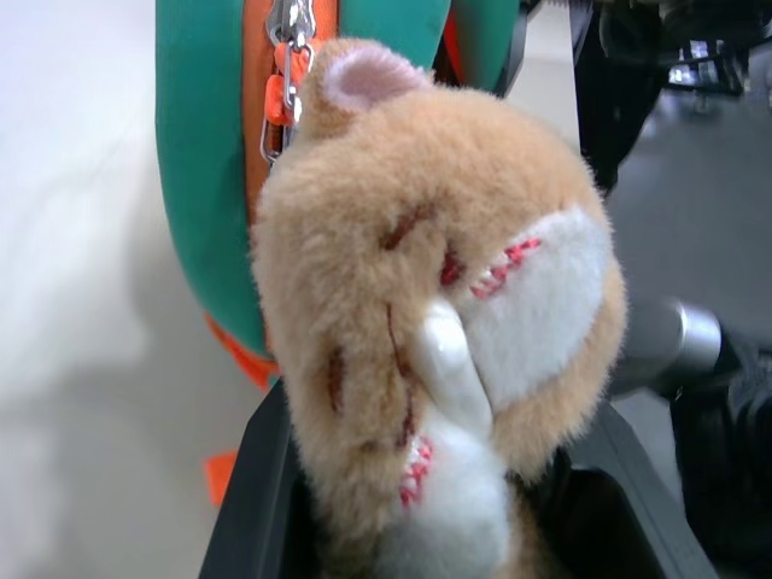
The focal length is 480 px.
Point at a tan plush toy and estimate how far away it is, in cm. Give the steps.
Pixel: (438, 276)
Endpoints: (264, 309), (625, 309)
Apparent size = 625 - 264 = 361 px
True size ~ 4.7 cm
Distance from the camera = focal length * true size / apparent size = 480 * 4.7 / 361 = 6.2 cm
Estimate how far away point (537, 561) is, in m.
0.06
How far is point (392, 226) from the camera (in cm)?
5.5
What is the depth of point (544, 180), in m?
0.06
